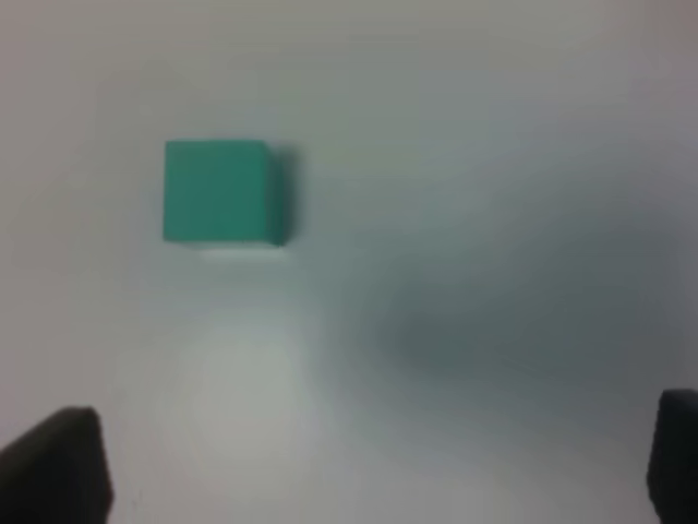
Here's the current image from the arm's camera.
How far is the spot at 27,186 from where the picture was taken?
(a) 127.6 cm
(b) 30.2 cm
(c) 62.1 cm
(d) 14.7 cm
b

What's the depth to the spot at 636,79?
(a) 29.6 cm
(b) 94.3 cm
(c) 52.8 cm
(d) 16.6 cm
a

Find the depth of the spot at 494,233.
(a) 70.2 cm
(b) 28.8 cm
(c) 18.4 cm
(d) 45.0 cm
b

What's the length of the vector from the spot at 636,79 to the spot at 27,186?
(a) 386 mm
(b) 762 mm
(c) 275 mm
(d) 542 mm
c

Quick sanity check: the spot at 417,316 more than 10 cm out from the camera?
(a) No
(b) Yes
b

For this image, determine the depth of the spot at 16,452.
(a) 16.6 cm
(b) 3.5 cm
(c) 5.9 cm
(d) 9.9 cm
d

